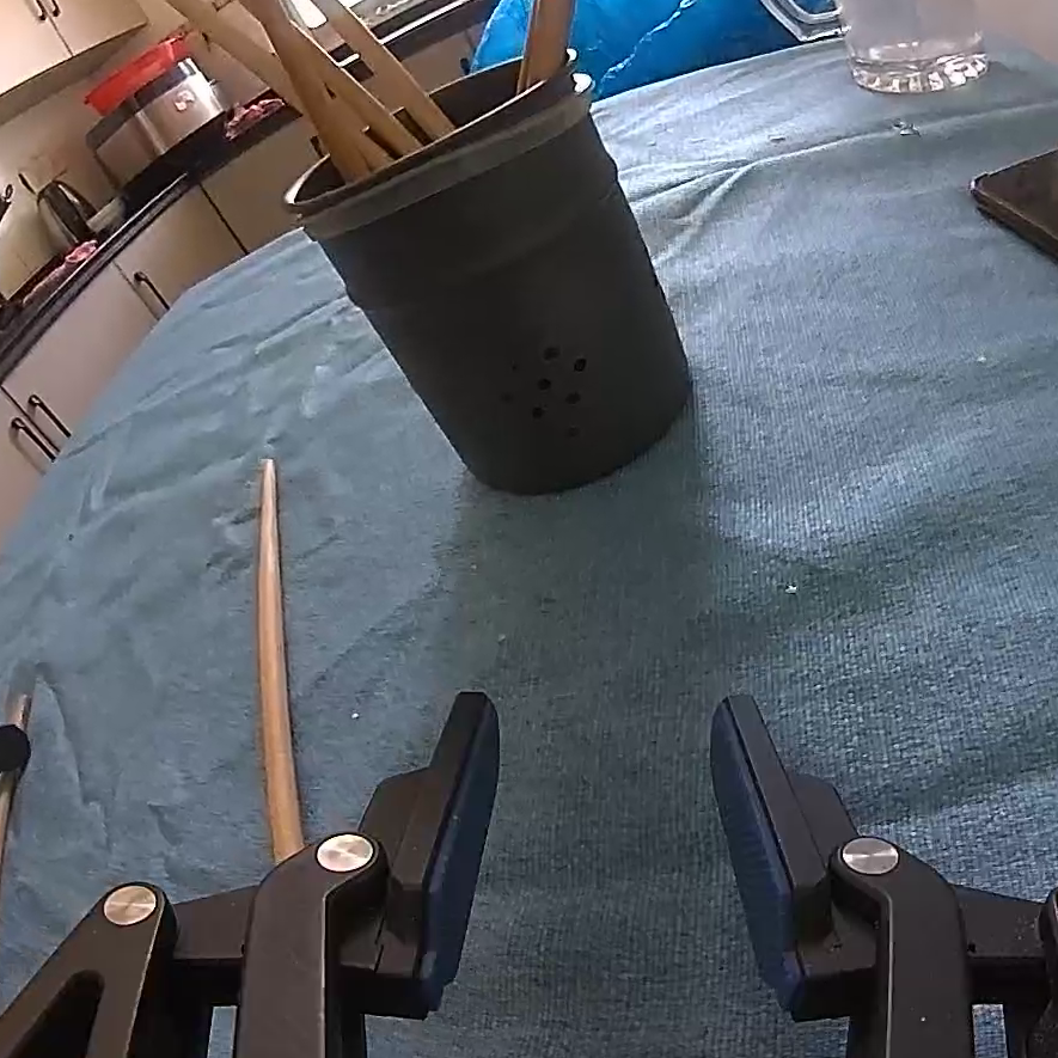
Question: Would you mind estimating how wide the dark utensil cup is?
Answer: 0.069 meters

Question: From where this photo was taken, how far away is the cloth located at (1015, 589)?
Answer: 0.130 meters

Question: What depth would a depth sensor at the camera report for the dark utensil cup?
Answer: 0.152 meters

